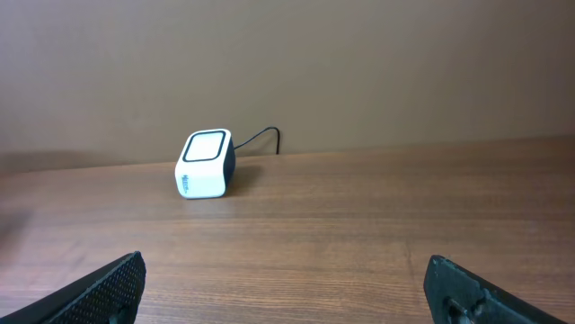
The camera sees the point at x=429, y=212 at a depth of 39.8 centimeters.
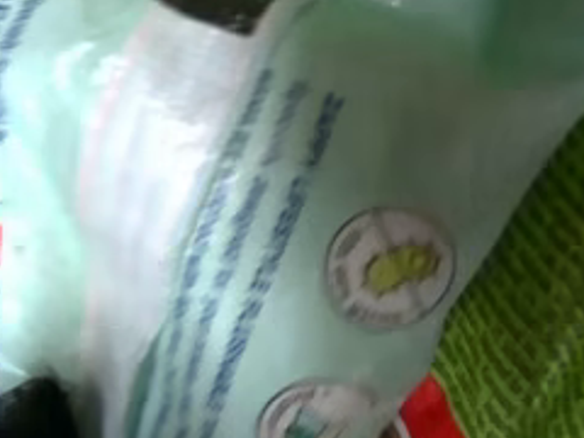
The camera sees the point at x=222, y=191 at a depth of 8.6 centimeters.
